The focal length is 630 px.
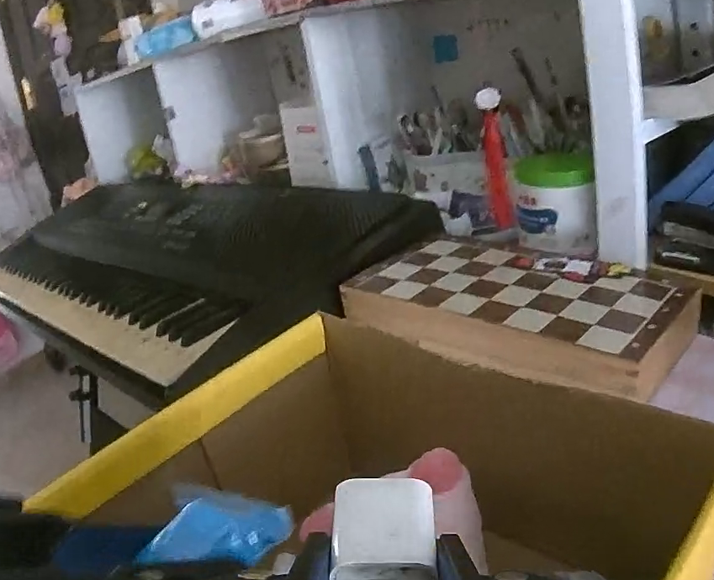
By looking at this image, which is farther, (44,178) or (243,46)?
(44,178)

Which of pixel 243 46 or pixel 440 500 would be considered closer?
pixel 440 500

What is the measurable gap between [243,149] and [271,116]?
110 mm

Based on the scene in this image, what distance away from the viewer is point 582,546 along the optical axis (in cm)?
28.0

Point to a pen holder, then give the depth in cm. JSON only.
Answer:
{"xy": [446, 170], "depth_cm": 79.0}

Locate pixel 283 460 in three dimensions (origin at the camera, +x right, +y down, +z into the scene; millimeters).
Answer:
(-43, 97, 351)

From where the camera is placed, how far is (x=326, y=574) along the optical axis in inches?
4.31

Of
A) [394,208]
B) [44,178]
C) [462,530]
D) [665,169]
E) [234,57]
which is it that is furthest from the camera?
[44,178]

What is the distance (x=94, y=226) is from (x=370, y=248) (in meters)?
0.637

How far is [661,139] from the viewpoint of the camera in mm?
517

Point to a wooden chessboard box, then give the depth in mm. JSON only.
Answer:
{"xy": [530, 313], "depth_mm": 465}

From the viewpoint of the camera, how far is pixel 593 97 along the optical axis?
0.479m

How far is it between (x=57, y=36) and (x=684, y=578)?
2.096 metres

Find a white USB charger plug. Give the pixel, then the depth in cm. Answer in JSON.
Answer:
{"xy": [383, 548], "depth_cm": 11.2}

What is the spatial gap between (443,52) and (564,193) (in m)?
0.395

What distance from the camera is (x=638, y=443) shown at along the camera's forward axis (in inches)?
9.23

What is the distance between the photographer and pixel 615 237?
0.518m

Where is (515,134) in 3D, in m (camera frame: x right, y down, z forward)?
(0.194, -0.199, 0.756)

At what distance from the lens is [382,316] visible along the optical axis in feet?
1.799

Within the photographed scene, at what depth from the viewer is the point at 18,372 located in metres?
2.365
